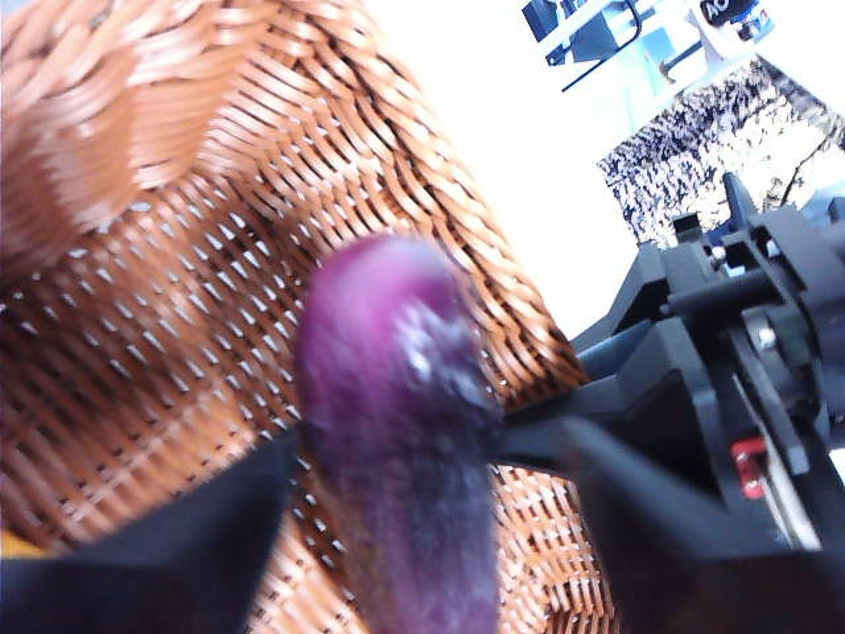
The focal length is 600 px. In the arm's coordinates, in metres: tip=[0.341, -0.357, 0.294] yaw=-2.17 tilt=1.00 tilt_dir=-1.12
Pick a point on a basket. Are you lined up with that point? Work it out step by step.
Basket: pixel (173, 318)
Where the gripper would land if it went straight down: (432, 438)
Gap right in the image ≈ -0.035 m
Gap up in the image ≈ 0.062 m
Image right, in the arm's axes = (cos(yaw), sin(yaw)) = (cos(-2.17), sin(-2.17)) = (-0.564, -0.826)
Image up, in the arm's axes = (-sin(yaw), cos(yaw)) = (0.826, -0.564)
Move = gap right × image right + gap up × image up = -0.035 × (-0.564, -0.826) + 0.062 × (0.826, -0.564) = (0.071, -0.006) m
New position = tip + move = (0.341, -0.357) + (0.071, -0.006) = (0.412, -0.363) m
Length of the move = √(0.071² + (-0.006)²) = 0.071 m
Lined up (within 0.02 m)? 0.071 ≥ 0.02, so no
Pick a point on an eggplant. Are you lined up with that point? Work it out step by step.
Eggplant: pixel (398, 490)
Where the gripper would land if it went straight down: (432, 438)
Gap right in the image ≈ -0.007 m
Gap up in the image ≈ -0.012 m
Image right, in the arm's axes = (cos(yaw), sin(yaw)) = (cos(-2.17), sin(-2.17)) = (-0.564, -0.826)
Image up, in the arm's axes = (-sin(yaw), cos(yaw)) = (0.826, -0.564)
Move = gap right × image right + gap up × image up = -0.007 × (-0.564, -0.826) + (-0.012) × (0.826, -0.564) = (-0.006, 0.013) m
New position = tip + move = (0.341, -0.357) + (-0.006, 0.013) = (0.335, -0.344) m
Length of the move = √((-0.006)² + 0.013²) = 0.014 m
Lined up (within 0.02 m)? 0.014 < 0.02, so yes
